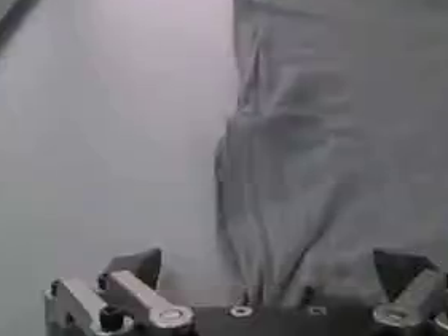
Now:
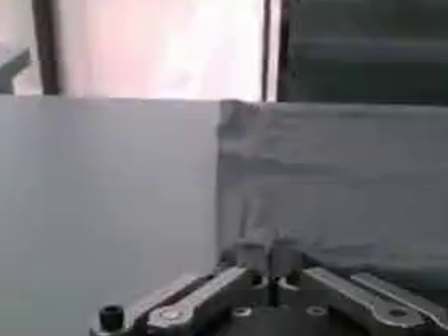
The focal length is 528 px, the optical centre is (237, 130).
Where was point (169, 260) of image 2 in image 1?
[206, 55]
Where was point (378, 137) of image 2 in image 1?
[358, 3]
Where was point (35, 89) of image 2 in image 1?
out of view
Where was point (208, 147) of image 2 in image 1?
out of view
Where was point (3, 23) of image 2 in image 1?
out of view
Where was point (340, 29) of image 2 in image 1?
out of view
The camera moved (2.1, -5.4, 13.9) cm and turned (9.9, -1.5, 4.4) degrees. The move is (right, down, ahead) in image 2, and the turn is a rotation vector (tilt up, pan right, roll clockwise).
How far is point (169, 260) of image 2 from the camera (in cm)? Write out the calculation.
Match in image 1: (206, 55)
Lens distortion: small
With the camera's turn undone = (206, 55) rotated by (-9.9, 1.5, -4.4) degrees = (218, 149)
Shift in y = 149 - 260 = -111 px
Pixels from centre = 149 - 130 = 19 px
Depth = (focal length * move down - pixels from centre * move ahead) / shift = (528 * (-5.4) - 19 * 13.9) / (-111) = (-2851.2 - 264.1) / (-111) = -3115.3 / (-111) = 28.1 cm
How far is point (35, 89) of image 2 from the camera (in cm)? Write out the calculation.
Match in image 1: out of view, so can't triangulate
Depth by eye: about 171.1 cm
